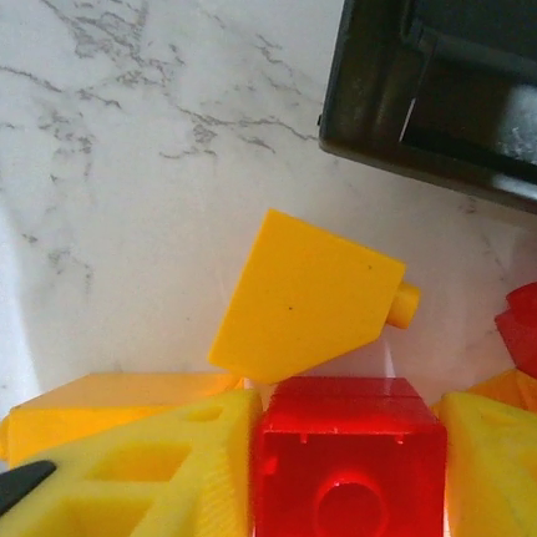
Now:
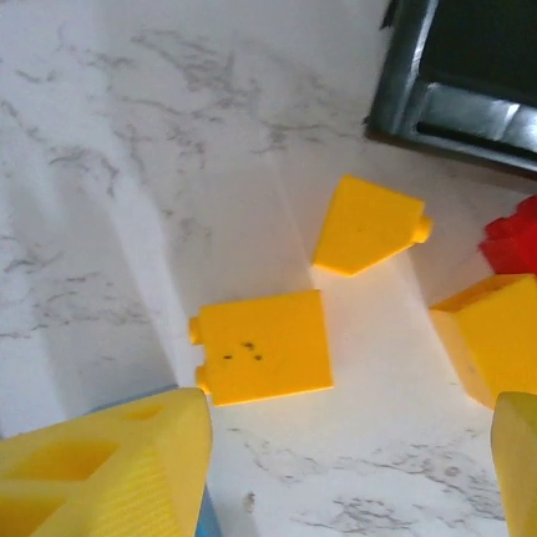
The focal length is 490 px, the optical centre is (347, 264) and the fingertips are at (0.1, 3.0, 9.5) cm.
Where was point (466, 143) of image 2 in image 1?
[493, 170]
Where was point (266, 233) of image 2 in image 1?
[173, 280]
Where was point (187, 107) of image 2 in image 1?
[72, 82]
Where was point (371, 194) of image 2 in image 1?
[318, 247]
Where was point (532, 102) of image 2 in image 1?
out of view
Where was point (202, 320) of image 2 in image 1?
[11, 428]
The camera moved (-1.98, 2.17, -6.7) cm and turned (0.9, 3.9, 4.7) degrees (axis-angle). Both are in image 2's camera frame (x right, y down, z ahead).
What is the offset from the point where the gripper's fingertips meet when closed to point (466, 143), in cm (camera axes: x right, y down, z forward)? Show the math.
Same point in image 1: (493, 170)
Lens distortion: small
Without the rotation = (493, 170) rotated by (-0.9, -3.9, -4.7) degrees = (449, 169)
Disparity in y = 169 − 143 = 26 px
Pixels from centre = 169 − 264 = -95 px
Depth = (focal length × move down − pixels from centre × move ahead) / disparity = (490 × 2.17 − (-95) × (-6.7)) / 26 = (1063.3 − 636.5) / 26 = 426.8 / 26 = 16.4 cm
Right of the camera = (x − centre x) × depth / focal length = (466 − 347) × 16.4 / 490 = 4.0 cm
Down from the camera = (y − centre y) × depth / focal length = (143 − 264) × 16.4 / 490 = -4.0 cm
Offset = (right, down, depth) − fingertips = (4.0, -4.0, 16.4) − (0.1, 3.0, 9.5) = (3.9, -7.0, 6.9) cm
Would closing now pinch that exact spot? no
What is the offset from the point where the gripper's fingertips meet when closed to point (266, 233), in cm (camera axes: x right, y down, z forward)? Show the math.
Same point in image 1: (173, 280)
Lens distortion: small
Without the rotation = (173, 280) rotated by (-0.9, -3.9, -4.7) degrees = (137, 304)
Disparity in x = 137 − 266 = -129 px
Pixels from centre = 137 − 347 = -210 px
Depth = (focal length × move right − pixels from centre × move ahead) / disparity = (490 × (-1.98) − (-210) × (-6.7)) / (-129) = (-970.2 − 1407) / (-129) = -2377.2 / (-129) = 18.4 cm
Right of the camera = (x − centre x) × depth / focal length = (266 − 347) × 18.4 / 490 = -3.0 cm
Down from the camera = (y − centre y) × depth / focal length = (233 − 264) × 18.4 / 490 = -1.2 cm
Offset = (right, down, depth) − fingertips = (-3.0, -1.2, 18.4) − (0.1, 3.0, 9.5) = (-3.1, -4.2, 8.9) cm
Would closing now pinch that exact spot? no
